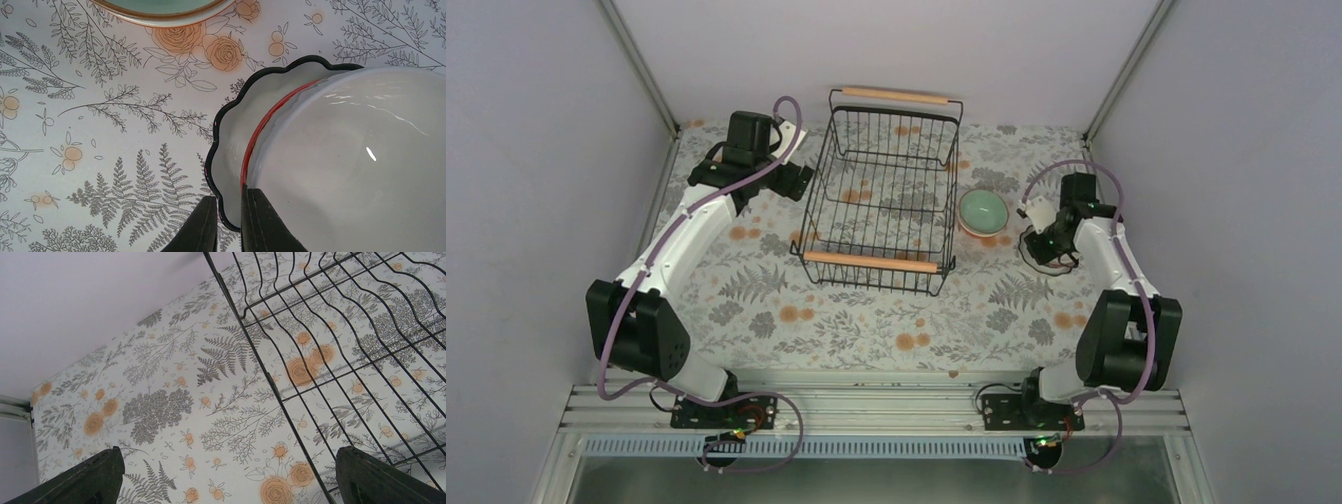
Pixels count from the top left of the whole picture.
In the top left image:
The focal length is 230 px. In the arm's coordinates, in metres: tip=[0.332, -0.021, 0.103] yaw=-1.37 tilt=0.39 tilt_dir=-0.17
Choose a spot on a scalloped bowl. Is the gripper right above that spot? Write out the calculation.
Scalloped bowl: at (231, 136)
Going straight down, the gripper lands at: (217, 173)
Error right in the picture ≈ 0.012 m
Error up in the picture ≈ 0.022 m
Picture right, in the arm's axes = (cos(yaw), sin(yaw)) = (cos(-1.37), sin(-1.37)) = (0.199, -0.980)
Picture up, in the arm's axes = (-sin(yaw), cos(yaw)) = (0.980, 0.199)
Move = error right × picture right + error up × picture up = 0.012 × (0.199, -0.980) + 0.022 × (0.980, 0.199) = (0.024, -0.007) m
Goal = tip + move = (0.332, -0.021) + (0.024, -0.007) = (0.356, -0.028) m
Distance to move = √(0.024² + (-0.007)²) = 0.025 m
Lined up (within 0.02 m)? 0.025 ≥ 0.02, so no
